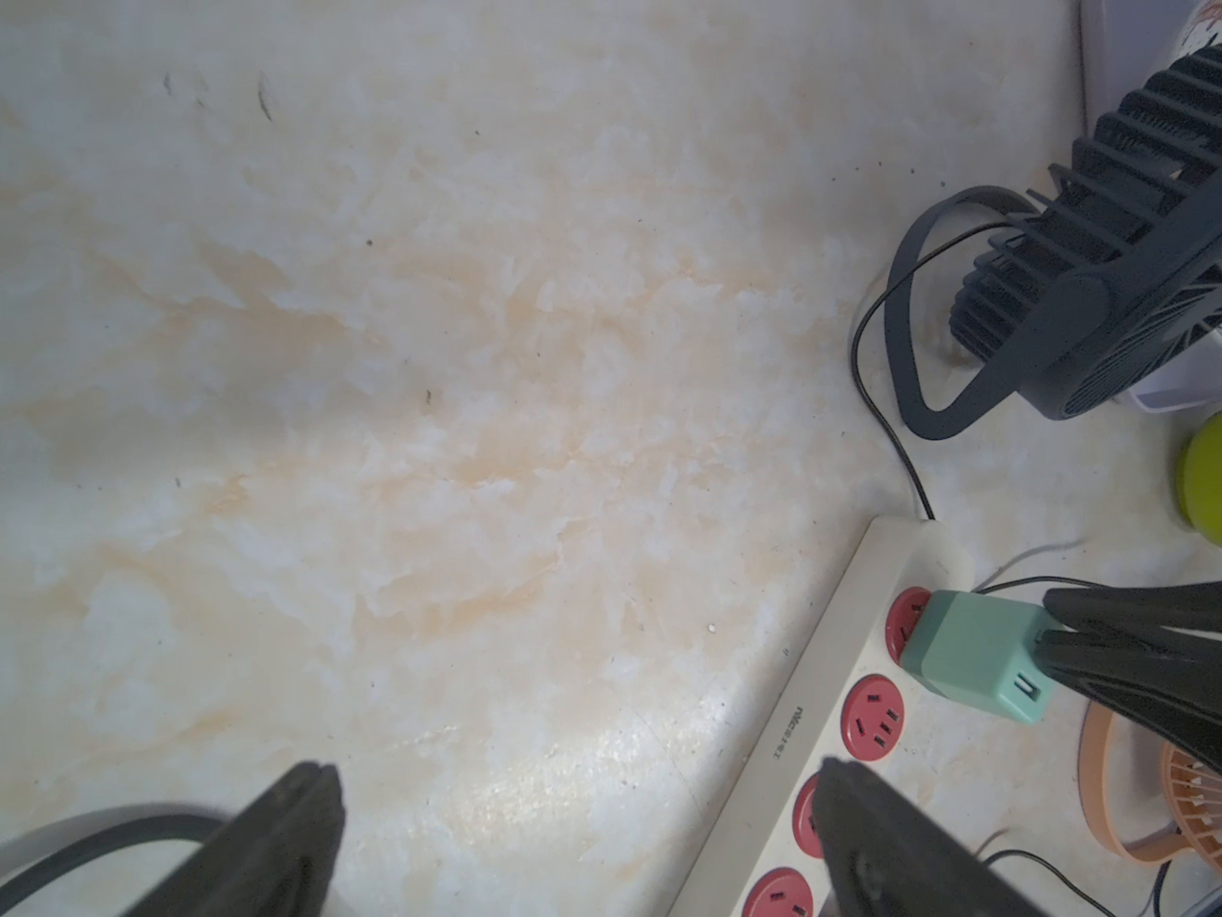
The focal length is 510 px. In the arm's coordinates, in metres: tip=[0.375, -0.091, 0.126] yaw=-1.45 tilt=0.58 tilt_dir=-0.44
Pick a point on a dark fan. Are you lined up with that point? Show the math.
Dark fan: pixel (1113, 275)
Where the gripper would land: (465, 623)
Error right in the picture ≈ 0.217 m
Error up in the picture ≈ 0.121 m
Picture right, in the arm's axes = (cos(yaw), sin(yaw)) = (cos(-1.45), sin(-1.45)) = (0.121, -0.993)
Picture up, in the arm's axes = (-sin(yaw), cos(yaw)) = (0.993, 0.121)
Move = error right * picture right + error up * picture up = 0.217 * (0.121, -0.993) + 0.121 * (0.993, 0.121) = (0.146, -0.201) m
New position = tip + move = (0.375, -0.091) + (0.146, -0.201) = (0.521, -0.292) m
Length of the move = sqrt(0.146^2 + (-0.201)^2) = 0.248 m
Lined up (within 0.02 m)? 0.248 >= 0.02, so no
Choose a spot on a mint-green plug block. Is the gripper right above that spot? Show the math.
Mint-green plug block: pixel (970, 644)
Where the gripper would land: (465, 623)
Error right in the picture ≈ 0.201 m
Error up in the picture ≈ -0.012 m
Picture right, in the arm's axes = (cos(yaw), sin(yaw)) = (cos(-1.45), sin(-1.45)) = (0.121, -0.993)
Picture up, in the arm's axes = (-sin(yaw), cos(yaw)) = (0.993, 0.121)
Move = error right * picture right + error up * picture up = 0.201 * (0.121, -0.993) + (-0.012) * (0.993, 0.121) = (0.012, -0.201) m
New position = tip + move = (0.375, -0.091) + (0.012, -0.201) = (0.387, -0.292) m
Length of the move = sqrt(0.012^2 + (-0.201)^2) = 0.201 m
Lined up (within 0.02 m)? 0.201 >= 0.02, so no
